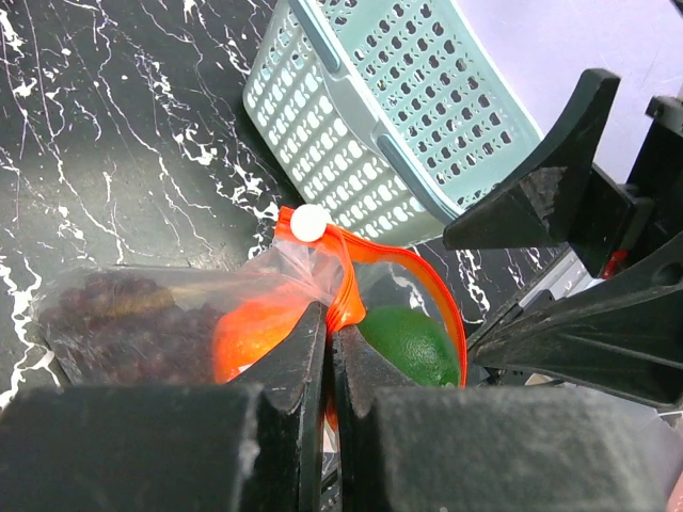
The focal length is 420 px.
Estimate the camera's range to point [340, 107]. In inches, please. 12.7
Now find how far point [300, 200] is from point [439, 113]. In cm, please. 18.6
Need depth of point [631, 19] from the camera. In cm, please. 58.1
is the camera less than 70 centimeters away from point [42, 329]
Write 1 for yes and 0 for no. 1
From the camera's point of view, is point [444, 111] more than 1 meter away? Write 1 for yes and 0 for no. 0
